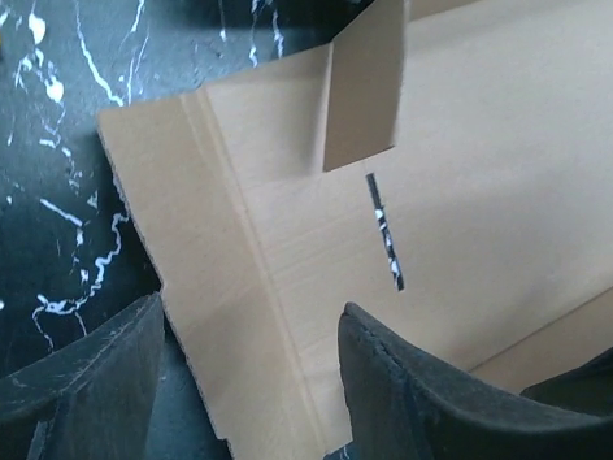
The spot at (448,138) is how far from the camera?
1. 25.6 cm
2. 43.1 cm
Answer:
1. 25.6 cm
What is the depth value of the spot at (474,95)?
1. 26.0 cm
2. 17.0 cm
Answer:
1. 26.0 cm
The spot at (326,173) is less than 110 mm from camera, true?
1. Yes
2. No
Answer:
2. No
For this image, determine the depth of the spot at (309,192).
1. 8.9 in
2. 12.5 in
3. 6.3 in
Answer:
1. 8.9 in
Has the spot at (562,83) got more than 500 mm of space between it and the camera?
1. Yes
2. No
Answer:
2. No
